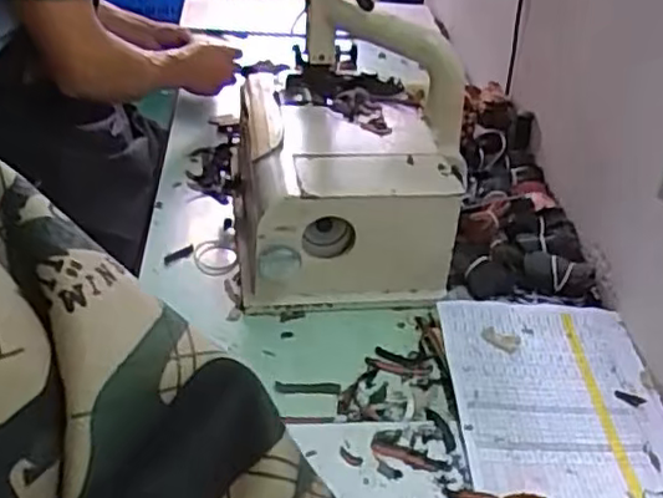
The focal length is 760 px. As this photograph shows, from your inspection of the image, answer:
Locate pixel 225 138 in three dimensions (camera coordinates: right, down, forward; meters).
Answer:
(-0.157, -0.165, 1.131)

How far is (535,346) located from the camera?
0.794m

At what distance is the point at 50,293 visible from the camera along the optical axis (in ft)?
0.848

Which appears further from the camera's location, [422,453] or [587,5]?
[587,5]

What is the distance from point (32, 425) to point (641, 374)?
0.673 m

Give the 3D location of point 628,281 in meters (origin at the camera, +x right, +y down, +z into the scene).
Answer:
(0.336, 0.037, 0.846)

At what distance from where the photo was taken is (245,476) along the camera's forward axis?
274mm

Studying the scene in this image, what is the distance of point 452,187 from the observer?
800 mm

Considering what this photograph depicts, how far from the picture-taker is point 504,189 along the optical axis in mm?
1052

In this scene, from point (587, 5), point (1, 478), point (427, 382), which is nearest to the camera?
point (1, 478)

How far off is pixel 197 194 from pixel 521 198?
1.423 ft

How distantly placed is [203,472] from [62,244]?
95 millimetres

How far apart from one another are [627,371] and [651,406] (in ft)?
0.143

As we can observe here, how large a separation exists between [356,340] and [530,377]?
185mm

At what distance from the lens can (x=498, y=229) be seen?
0.934 meters

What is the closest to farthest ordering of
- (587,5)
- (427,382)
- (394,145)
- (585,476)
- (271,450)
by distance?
(271,450)
(585,476)
(427,382)
(394,145)
(587,5)

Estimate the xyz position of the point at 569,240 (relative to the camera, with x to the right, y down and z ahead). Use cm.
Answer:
(29.2, -1.0, 92.2)

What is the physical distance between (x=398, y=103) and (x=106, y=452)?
0.757 meters

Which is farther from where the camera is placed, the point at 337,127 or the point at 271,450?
the point at 337,127

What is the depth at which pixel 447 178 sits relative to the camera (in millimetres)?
815

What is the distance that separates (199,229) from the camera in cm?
99.9

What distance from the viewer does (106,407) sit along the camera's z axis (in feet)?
0.841

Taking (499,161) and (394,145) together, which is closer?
(394,145)
